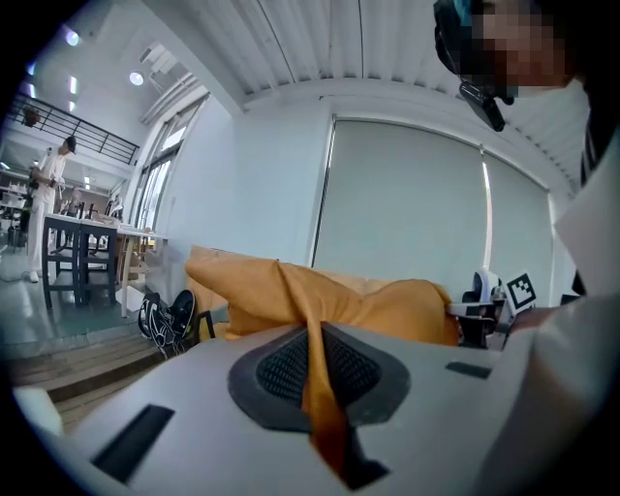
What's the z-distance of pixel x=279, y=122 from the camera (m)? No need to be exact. around 1.19 m
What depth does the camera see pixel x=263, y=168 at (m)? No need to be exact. around 1.18 m
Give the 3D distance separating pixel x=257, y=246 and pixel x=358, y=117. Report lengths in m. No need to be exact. around 1.65 m
